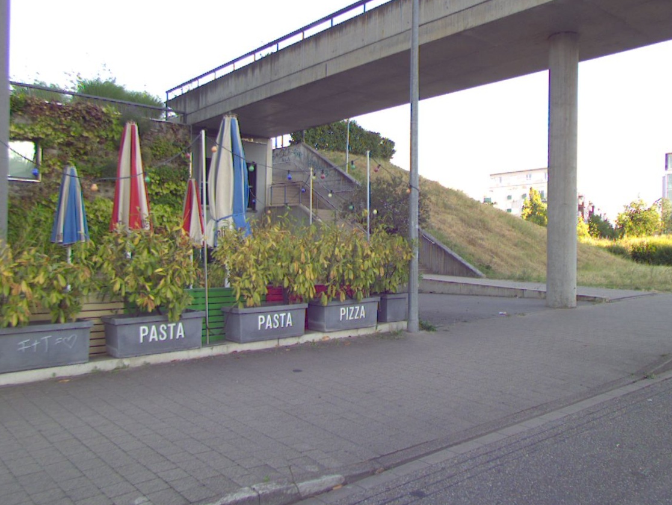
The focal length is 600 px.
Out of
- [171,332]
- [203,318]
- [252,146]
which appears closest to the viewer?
[171,332]

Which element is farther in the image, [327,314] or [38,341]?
[327,314]

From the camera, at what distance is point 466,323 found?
957 centimetres

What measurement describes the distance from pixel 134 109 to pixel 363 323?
60.4ft

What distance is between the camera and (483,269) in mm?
20115

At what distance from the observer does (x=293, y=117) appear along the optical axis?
67.8ft

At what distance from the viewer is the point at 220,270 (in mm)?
7383

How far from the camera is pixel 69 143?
62.9 ft

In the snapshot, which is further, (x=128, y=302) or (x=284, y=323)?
(x=284, y=323)

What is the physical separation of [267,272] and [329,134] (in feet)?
71.5

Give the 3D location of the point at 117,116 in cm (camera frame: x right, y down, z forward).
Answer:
(-724, -434, 2004)

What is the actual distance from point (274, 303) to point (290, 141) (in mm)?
21101

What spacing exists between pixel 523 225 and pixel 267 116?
1531 cm

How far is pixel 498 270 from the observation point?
20657 millimetres

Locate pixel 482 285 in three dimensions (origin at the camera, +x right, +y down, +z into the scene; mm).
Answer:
(3931, 864, 15892)

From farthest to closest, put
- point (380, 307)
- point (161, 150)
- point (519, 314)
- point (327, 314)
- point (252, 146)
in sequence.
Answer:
point (252, 146)
point (161, 150)
point (519, 314)
point (380, 307)
point (327, 314)

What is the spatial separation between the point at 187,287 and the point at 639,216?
71.6m

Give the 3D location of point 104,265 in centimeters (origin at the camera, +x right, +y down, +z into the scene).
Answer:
(-249, 13, 653)

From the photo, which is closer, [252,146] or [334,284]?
[334,284]

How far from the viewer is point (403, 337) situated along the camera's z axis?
27.1 feet

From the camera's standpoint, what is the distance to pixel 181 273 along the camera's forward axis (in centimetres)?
684

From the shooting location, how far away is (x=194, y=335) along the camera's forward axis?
8024mm

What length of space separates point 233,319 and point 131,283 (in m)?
1.43
